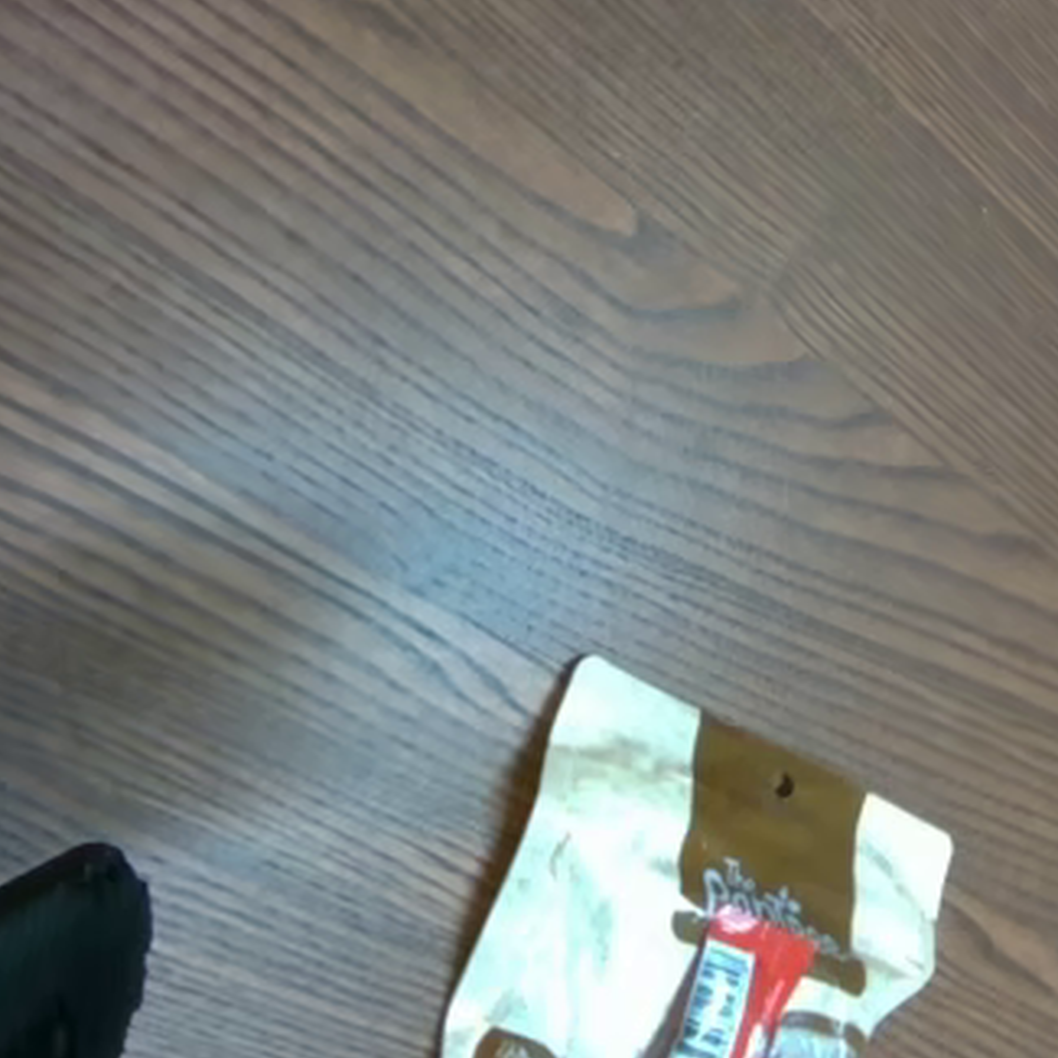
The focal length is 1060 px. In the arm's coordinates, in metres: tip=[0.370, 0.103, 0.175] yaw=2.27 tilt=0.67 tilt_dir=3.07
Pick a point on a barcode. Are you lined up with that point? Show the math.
Barcode: pixel (701, 1053)
Spot straight below the gripper: (315, 666)
Error right in the image ≈ 0.089 m
Error up in the image ≈ -0.099 m
Image right, in the arm's axes = (cos(yaw), sin(yaw)) = (cos(2.27), sin(2.27)) = (-0.644, 0.765)
Image up, in the arm's axes = (-sin(yaw), cos(yaw)) = (-0.765, -0.644)
Move = error right * image right + error up * image up = 0.089 * (-0.644, 0.765) + (-0.099) * (-0.765, -0.644) = (0.018, 0.132) m
New position = tip + move = (0.370, 0.103) + (0.018, 0.132) = (0.388, 0.235) m
Length of the move = sqrt(0.018^2 + 0.132^2) = 0.133 m
Lined up (within 0.02 m)? 0.133 >= 0.02, so no
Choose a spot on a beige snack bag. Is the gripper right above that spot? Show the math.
Beige snack bag: pixel (695, 821)
Spot straight below the gripper: (315, 666)
Error right in the image ≈ 0.096 m
Error up in the image ≈ -0.046 m
Image right, in the arm's axes = (cos(yaw), sin(yaw)) = (cos(2.27), sin(2.27)) = (-0.644, 0.765)
Image up, in the arm's axes = (-sin(yaw), cos(yaw)) = (-0.765, -0.644)
Move = error right * image right + error up * image up = 0.096 * (-0.644, 0.765) + (-0.046) * (-0.765, -0.644) = (-0.027, 0.103) m
New position = tip + move = (0.370, 0.103) + (-0.027, 0.103) = (0.343, 0.206) m
Length of the move = sqrt((-0.027)^2 + 0.103^2) = 0.106 m
Lined up (within 0.02 m)? 0.106 >= 0.02, so no
